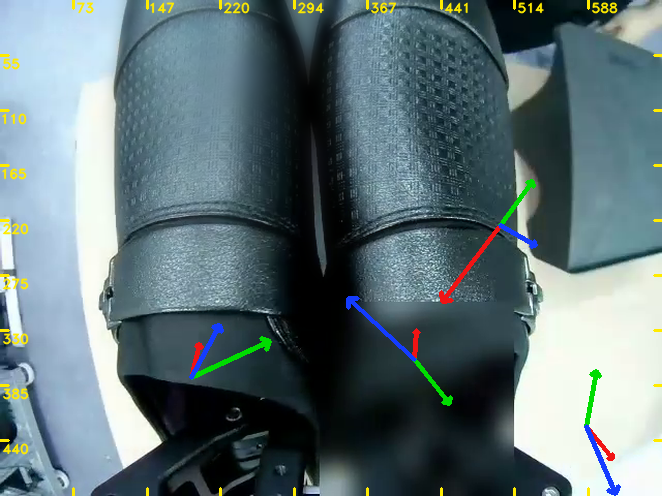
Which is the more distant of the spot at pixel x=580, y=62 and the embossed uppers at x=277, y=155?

the spot at pixel x=580, y=62

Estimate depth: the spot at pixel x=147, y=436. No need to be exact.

around 33 centimetres

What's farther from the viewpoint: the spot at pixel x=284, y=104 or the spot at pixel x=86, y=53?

the spot at pixel x=86, y=53

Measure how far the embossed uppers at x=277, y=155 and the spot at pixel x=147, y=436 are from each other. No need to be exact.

around 36 centimetres

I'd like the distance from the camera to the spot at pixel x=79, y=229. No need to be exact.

around 32 centimetres

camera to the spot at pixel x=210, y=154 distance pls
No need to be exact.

around 10 centimetres

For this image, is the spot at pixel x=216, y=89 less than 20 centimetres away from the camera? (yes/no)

yes

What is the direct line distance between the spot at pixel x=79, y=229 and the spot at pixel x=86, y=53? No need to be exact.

around 136 centimetres

